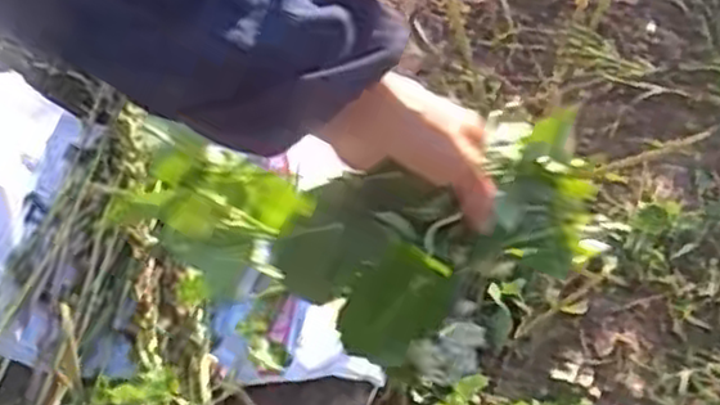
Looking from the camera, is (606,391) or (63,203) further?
(63,203)

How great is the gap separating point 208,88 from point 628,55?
1.50 m

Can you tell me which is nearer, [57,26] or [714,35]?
[57,26]

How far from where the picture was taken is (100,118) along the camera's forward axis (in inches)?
65.09

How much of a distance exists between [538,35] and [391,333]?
1.43 metres

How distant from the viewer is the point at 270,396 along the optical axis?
4.398ft

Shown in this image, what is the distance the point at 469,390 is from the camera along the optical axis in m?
1.32

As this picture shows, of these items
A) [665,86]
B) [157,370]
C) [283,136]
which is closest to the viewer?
[283,136]

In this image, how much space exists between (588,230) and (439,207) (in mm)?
1101

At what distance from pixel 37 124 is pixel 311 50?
1.26 meters

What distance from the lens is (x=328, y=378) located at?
4.423 feet

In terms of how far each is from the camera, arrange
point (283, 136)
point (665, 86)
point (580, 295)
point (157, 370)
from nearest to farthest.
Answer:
point (283, 136)
point (157, 370)
point (580, 295)
point (665, 86)

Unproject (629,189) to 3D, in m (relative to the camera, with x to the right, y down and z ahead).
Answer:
(0.473, -0.023, 1.593)

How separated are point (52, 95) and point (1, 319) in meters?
0.49

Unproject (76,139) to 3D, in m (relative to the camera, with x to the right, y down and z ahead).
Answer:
(-0.497, -0.110, 1.593)

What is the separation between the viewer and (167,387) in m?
1.24

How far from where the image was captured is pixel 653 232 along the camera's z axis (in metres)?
1.50

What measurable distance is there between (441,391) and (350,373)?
0.14m

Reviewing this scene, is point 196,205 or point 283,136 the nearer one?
point 283,136

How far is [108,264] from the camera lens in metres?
1.39

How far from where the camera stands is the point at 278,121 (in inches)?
17.74

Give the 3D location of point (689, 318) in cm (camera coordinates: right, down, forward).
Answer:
(51.1, 17.9, 140.5)

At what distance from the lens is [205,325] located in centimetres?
132.2
